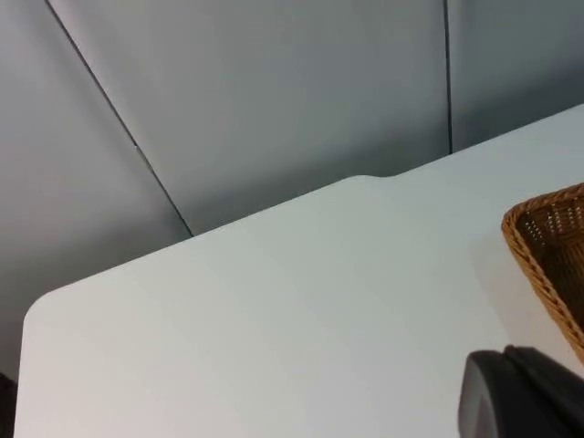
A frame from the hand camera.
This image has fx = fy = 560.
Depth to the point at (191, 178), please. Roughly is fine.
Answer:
76 centimeters
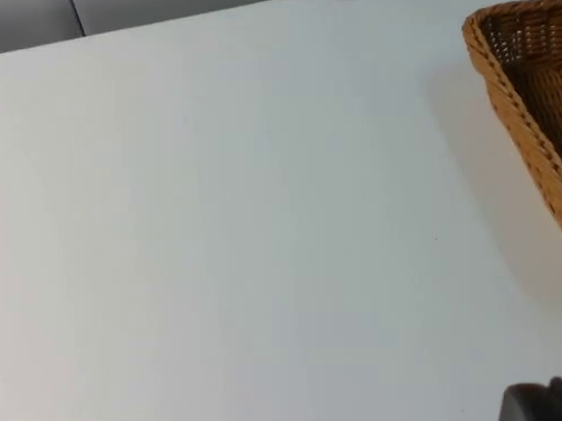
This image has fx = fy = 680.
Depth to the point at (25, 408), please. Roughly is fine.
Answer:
45 centimeters
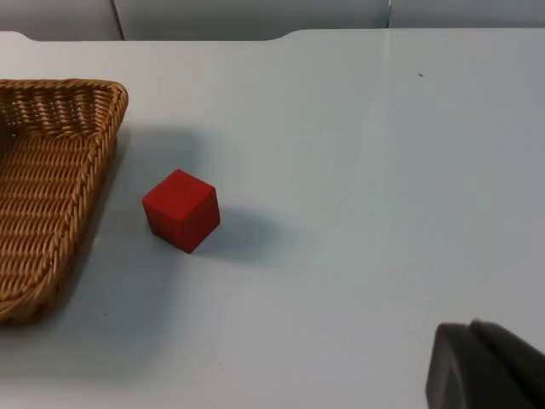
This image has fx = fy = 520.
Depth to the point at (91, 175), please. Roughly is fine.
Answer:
50 centimeters
